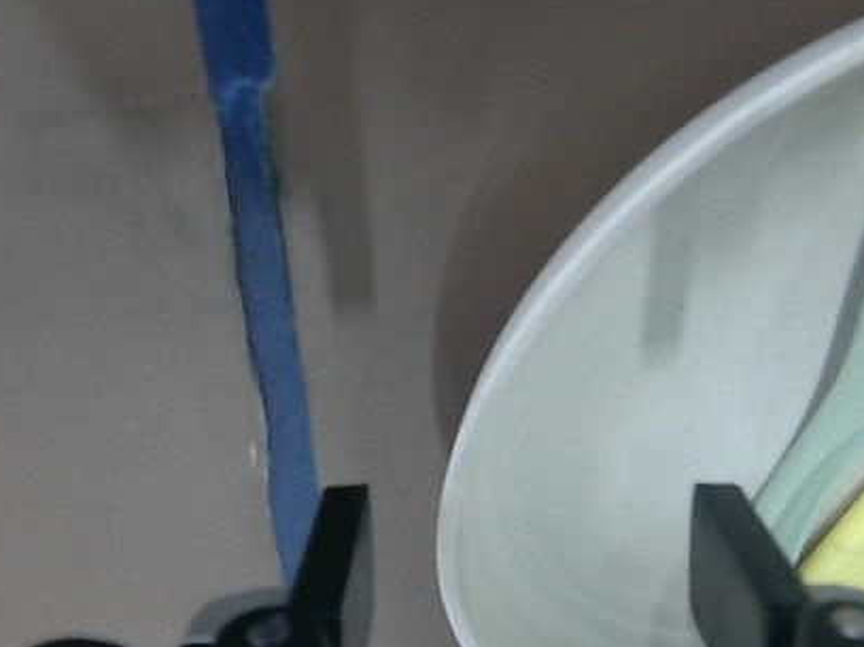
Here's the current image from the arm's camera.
Question: Does the round off-white plate @ column 654, row 370 come after or before the image centre in a left-to-right scan?
A: before
B: after
Answer: B: after

Question: To get the round off-white plate @ column 654, row 370 more centred, should the arm rotate the camera a bit left?
A: yes
B: no
Answer: B: no

